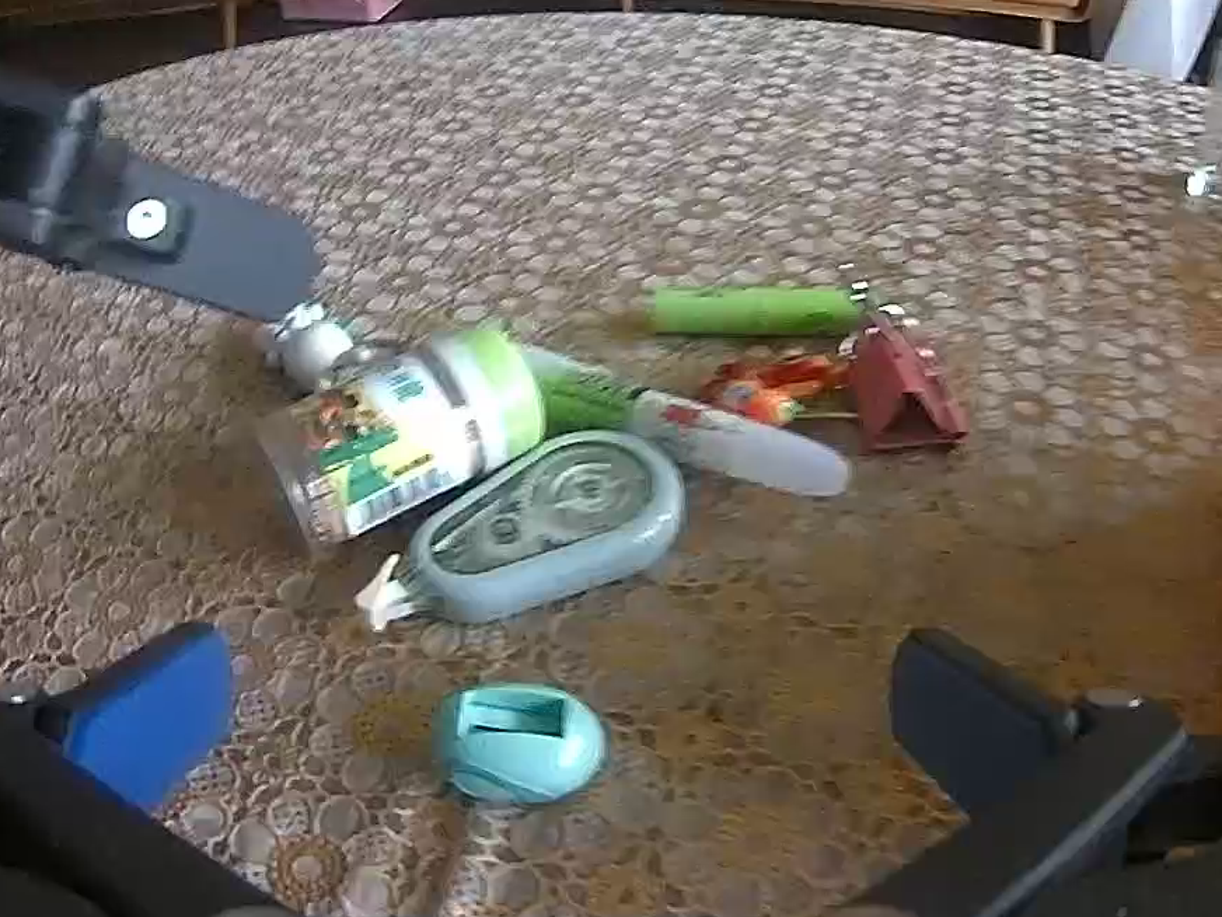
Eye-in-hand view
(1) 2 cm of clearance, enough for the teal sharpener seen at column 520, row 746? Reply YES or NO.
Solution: NO.
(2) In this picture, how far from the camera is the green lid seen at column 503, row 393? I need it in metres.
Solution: 0.297 m.
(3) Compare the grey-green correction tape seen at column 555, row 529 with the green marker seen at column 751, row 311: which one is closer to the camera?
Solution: The grey-green correction tape.
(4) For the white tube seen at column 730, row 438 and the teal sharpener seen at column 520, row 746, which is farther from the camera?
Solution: The white tube.
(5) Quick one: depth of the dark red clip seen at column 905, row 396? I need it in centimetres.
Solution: 30.5 cm.
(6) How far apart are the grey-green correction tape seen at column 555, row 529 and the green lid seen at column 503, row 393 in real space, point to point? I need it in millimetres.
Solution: 42 mm.
